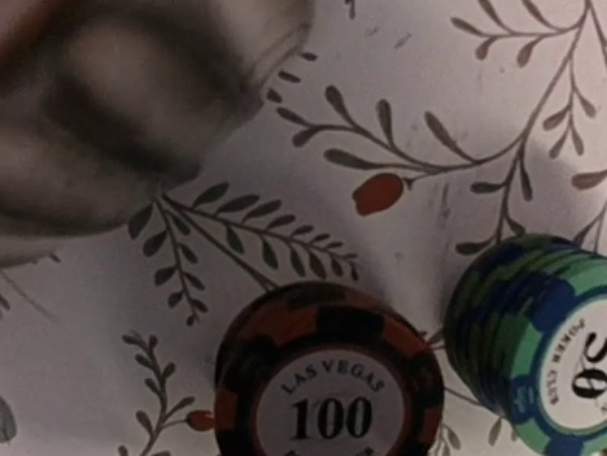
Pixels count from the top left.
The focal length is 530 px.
Operator: What's the straight distance from pixel (392, 269) over to pixel (315, 391)? Answer in millimetres.
Robot: 34
Operator: What's the straight distance from pixel (491, 290) over to pixel (223, 452)? Answer in millimetres.
Robot: 59
Operator: What's the straight distance from pixel (370, 216) over to pixel (533, 247)? Answer in millimetres.
Robot: 35
Operator: how far away is pixel (370, 216) from the camera in this shot
Answer in millimetres.
Robot: 106
Operator: checking depth order, pixel (418, 124) or pixel (223, 452) nearer the camera?
Robot: pixel (223, 452)
Operator: So how far away from us is pixel (315, 391) in this picture? Answer in millimetres.
Robot: 84
